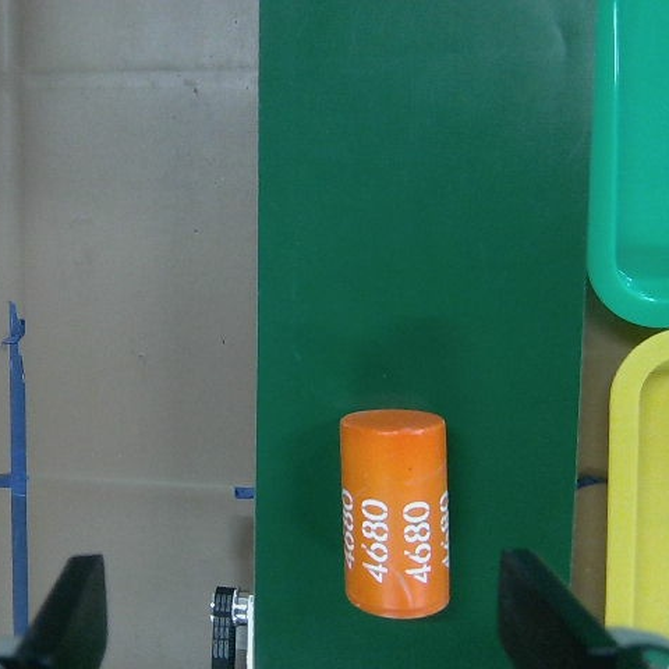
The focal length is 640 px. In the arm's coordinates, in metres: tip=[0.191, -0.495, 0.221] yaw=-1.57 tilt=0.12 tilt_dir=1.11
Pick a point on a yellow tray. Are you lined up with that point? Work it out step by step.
Yellow tray: pixel (652, 393)
Spot straight below the gripper: (312, 445)
Gap right in the picture ≈ 0.186 m
Gap up in the picture ≈ 0.017 m
Picture right, in the arm's axes = (cos(yaw), sin(yaw)) = (cos(-1.57), sin(-1.57)) = (0.001, -1.000)
Picture up, in the arm's axes = (-sin(yaw), cos(yaw)) = (1.000, 0.001)
Move = gap right × picture right + gap up × picture up = 0.186 × (0.001, -1.000) + 0.017 × (1.000, 0.001) = (0.017, -0.186) m
Goal = tip + move = (0.191, -0.495) + (0.017, -0.186) = (0.208, -0.681) m
Distance to move = √(0.017² + (-0.186)²) = 0.187 m
Lined up (within 0.02 m)? 0.187 ≥ 0.02, so no
